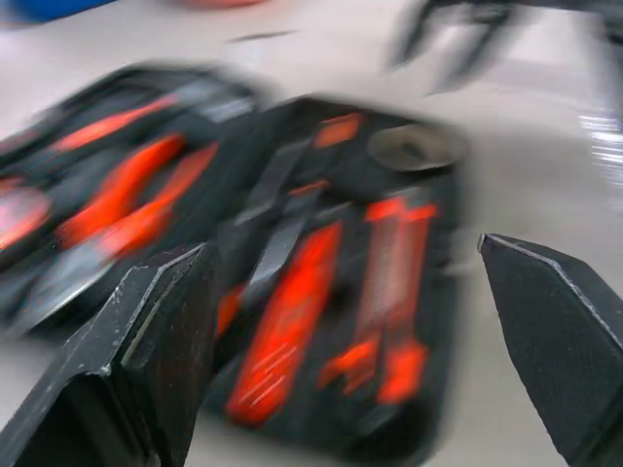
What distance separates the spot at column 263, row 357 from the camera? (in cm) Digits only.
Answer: 16.4
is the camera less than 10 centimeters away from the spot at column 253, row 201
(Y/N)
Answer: N
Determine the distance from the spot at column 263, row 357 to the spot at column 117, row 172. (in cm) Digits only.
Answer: 14.1
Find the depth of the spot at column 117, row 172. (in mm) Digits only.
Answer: 222
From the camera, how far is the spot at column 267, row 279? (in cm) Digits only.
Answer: 19.0
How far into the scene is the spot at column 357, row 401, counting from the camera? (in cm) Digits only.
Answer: 15.4
